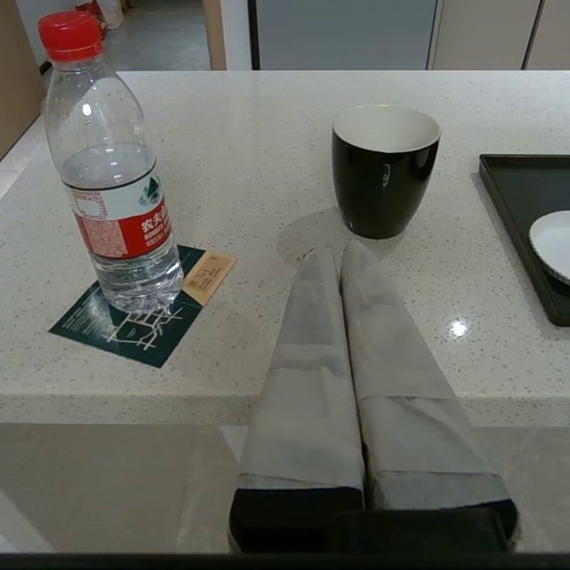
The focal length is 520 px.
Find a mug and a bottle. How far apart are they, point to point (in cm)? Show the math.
Mug: pixel (386, 137), depth ~ 47.2 cm
Bottle: pixel (101, 153), depth ~ 31.0 cm
Gap across the image ~ 21.0 cm
Depth gap = 47.2 - 31.0 = 16.2 cm
Straight-line distance = sqrt(gap across the image**2 + depth gap**2) = sqrt(21.0**2 + 16.2**2) = 26.5 cm
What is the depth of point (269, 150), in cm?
59.6
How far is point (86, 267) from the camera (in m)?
0.439
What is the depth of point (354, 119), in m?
0.462
